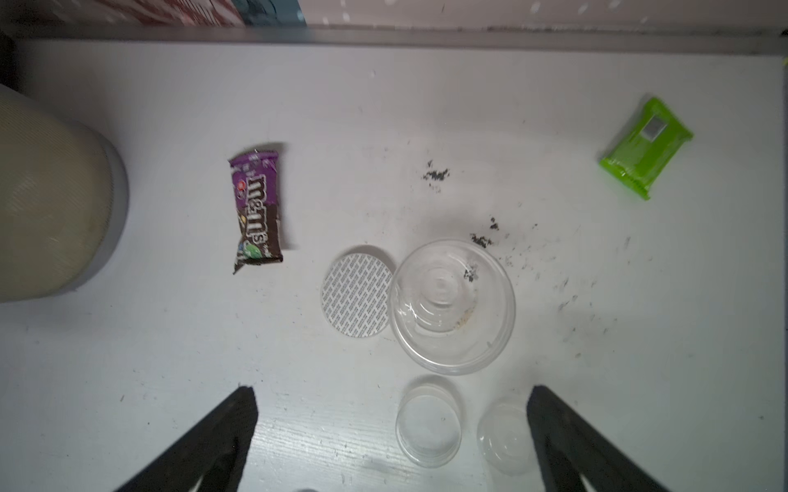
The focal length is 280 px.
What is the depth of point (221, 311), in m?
0.32
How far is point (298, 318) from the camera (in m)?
0.31
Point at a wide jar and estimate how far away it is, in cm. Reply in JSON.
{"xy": [452, 306], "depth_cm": 29.1}
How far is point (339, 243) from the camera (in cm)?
31.0
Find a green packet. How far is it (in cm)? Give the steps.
Position in the image: (645, 147)
Endpoints: (621, 181), (673, 114)
Apparent size = sqrt((673 - 621)**2 + (181 - 114)**2) = 85 px
Real size ~ 7.9 cm
Depth = focal length * real size / apparent size = 280 * 7.9 / 85 = 26.0 cm
